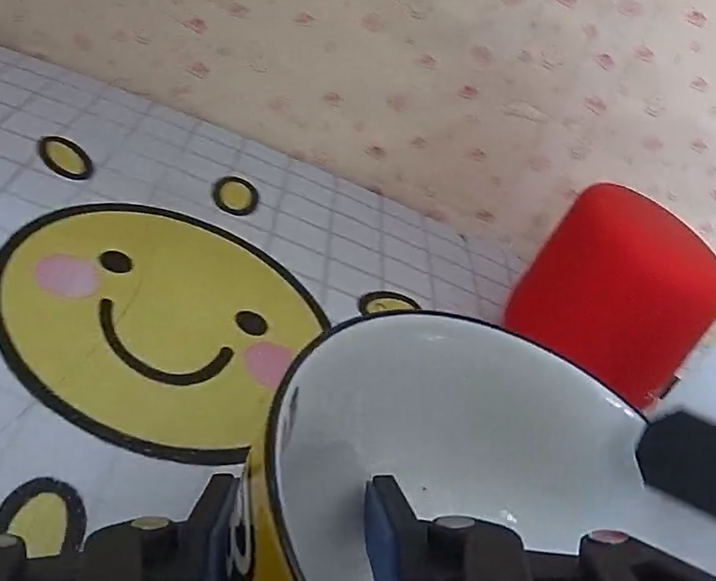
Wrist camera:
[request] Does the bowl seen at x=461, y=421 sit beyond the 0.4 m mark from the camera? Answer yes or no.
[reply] no
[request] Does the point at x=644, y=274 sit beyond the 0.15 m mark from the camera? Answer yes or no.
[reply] yes
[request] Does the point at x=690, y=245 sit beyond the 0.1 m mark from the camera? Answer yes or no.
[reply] yes
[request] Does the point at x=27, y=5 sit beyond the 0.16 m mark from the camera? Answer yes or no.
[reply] yes
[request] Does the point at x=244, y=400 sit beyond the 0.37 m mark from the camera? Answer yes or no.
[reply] no
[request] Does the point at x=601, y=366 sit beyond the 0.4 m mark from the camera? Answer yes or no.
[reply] no
